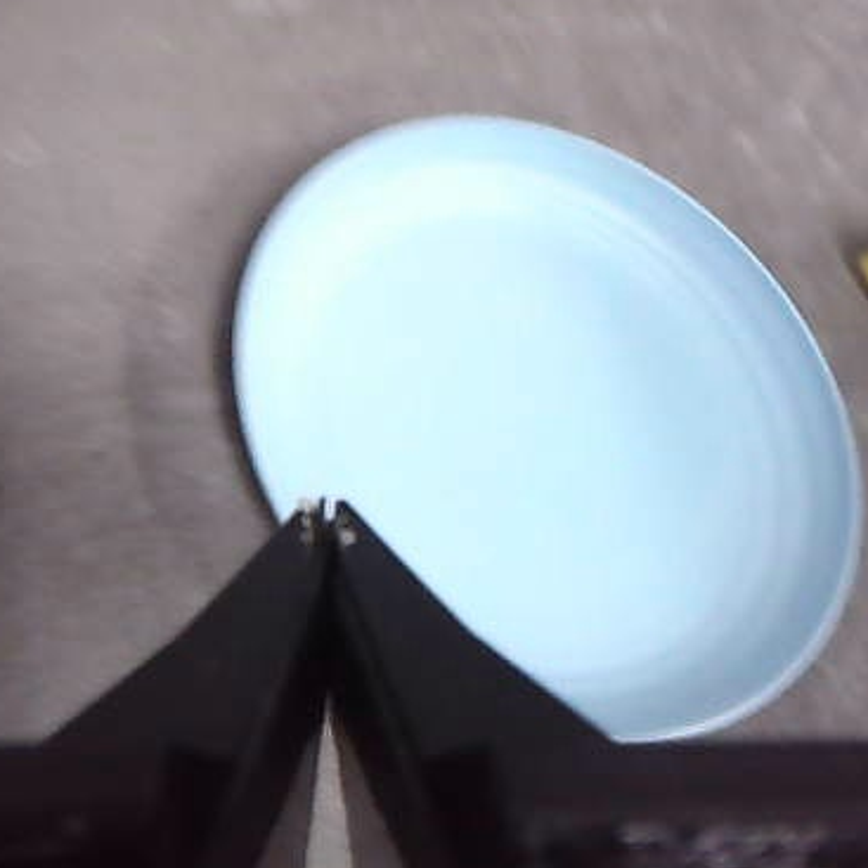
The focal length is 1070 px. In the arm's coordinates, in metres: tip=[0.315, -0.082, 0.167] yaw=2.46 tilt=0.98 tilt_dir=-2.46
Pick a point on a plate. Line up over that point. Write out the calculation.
Plate: pixel (504, 344)
Going straight down, the gripper lands at: (143, 783)
Offset right in the image ≈ 0.104 m
Offset up in the image ≈ 0.137 m
Image right, in the arm's axes = (cos(yaw), sin(yaw)) = (cos(2.46), sin(2.46)) = (-0.777, 0.630)
Image up, in the arm's axes = (-sin(yaw), cos(yaw)) = (-0.630, -0.777)
Move = offset right × image right + offset up × image up = 0.104 × (-0.777, 0.630) + 0.137 × (-0.630, -0.777) = (-0.167, -0.041) m
New position = tip + move = (0.315, -0.082) + (-0.167, -0.041) = (0.148, -0.123) m
Distance to move = √((-0.167)² + (-0.041)²) = 0.172 m
Lined up before moving (within 0.02 m)? 0.172 ≥ 0.02, so no
